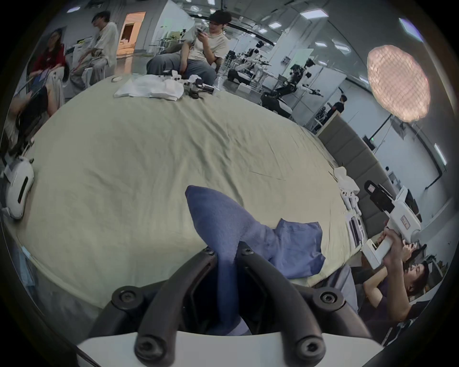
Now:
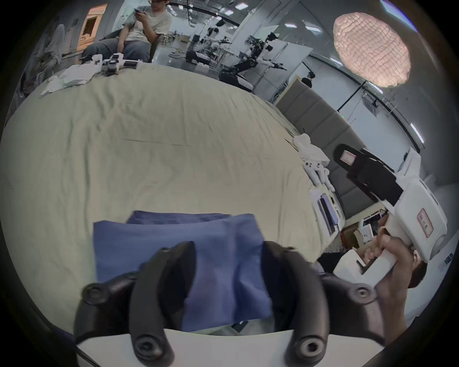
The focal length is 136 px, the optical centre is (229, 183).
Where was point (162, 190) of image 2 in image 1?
[281, 208]
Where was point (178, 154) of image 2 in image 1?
[282, 186]
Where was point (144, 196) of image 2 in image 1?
[274, 212]
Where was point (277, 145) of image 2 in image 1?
[325, 178]
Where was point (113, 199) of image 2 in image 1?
[259, 212]
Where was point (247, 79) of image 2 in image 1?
[286, 102]
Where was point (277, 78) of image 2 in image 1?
[314, 103]
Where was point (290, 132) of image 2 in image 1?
[331, 164]
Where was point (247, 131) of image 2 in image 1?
[308, 167]
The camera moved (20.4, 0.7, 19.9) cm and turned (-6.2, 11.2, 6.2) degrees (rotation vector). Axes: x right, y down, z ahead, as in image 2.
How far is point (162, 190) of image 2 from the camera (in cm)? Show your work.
Same point in image 1: (281, 208)
Lens distortion: too large to triangulate
Estimated depth ≈ 22.2 cm
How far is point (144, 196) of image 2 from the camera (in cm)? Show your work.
Same point in image 1: (274, 212)
Lens distortion: too large to triangulate
Estimated depth ≈ 19.8 cm
